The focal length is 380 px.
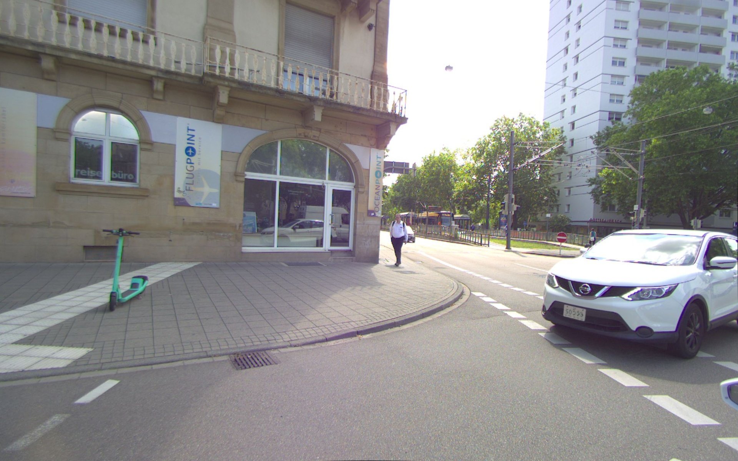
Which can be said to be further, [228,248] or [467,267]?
[467,267]

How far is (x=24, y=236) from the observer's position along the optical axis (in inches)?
330

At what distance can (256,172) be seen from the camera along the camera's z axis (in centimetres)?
1109

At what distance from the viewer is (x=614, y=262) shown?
5.43 metres

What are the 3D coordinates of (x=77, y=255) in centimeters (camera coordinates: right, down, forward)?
(-692, 50, 889)

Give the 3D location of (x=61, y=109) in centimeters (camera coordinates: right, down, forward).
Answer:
(-704, -270, 859)

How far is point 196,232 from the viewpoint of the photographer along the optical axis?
10.1m

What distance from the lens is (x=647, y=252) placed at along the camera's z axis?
261 inches

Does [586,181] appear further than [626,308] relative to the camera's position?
Yes

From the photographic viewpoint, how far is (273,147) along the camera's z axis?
1129 centimetres

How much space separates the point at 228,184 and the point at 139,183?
6.85ft

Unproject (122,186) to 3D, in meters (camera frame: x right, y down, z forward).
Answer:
(-6.04, -1.10, 9.19)

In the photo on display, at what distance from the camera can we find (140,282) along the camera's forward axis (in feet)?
21.0

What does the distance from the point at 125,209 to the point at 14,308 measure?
4517 mm

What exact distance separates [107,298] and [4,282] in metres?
2.69

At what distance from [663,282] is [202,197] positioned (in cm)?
996

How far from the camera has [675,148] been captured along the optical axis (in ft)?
135

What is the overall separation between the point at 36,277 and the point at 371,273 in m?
6.85

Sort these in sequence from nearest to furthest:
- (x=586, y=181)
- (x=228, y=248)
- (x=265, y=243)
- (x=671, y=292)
1. (x=671, y=292)
2. (x=228, y=248)
3. (x=265, y=243)
4. (x=586, y=181)

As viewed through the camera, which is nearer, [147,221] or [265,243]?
[147,221]

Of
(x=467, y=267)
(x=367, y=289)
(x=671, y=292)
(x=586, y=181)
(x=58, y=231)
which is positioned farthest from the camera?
(x=586, y=181)

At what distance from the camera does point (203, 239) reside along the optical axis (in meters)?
10.3

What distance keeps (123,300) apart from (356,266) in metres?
6.02
